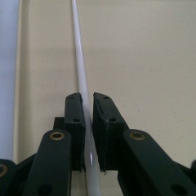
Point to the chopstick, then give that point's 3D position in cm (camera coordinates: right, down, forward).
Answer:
(81, 73), at (-1.3, -1.8, 13.0)

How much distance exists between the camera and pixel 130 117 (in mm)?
123

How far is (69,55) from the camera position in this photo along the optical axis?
137 mm

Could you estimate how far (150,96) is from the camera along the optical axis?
13.6 centimetres

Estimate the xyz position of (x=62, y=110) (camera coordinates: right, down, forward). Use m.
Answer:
(-0.023, 0.008, 0.113)

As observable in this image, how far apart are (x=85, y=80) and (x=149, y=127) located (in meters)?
0.05

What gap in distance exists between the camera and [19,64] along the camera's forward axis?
11.2cm

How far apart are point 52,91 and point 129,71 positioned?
62 mm

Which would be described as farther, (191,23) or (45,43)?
(191,23)

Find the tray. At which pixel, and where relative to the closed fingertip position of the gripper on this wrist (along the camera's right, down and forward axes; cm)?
[160, 61], offset (6.0, -3.8, 4.3)

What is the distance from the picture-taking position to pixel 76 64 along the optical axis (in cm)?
13.4

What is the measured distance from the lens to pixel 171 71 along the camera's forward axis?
15.3cm

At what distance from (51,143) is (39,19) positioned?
0.416ft

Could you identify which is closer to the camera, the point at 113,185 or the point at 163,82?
the point at 113,185

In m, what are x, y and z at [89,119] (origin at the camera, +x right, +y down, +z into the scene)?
(-0.005, 0.012, 0.096)

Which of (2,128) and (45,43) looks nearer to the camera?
(2,128)

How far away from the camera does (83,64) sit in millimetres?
135

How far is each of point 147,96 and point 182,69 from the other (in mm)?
46

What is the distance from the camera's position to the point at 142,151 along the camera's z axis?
2.50 inches
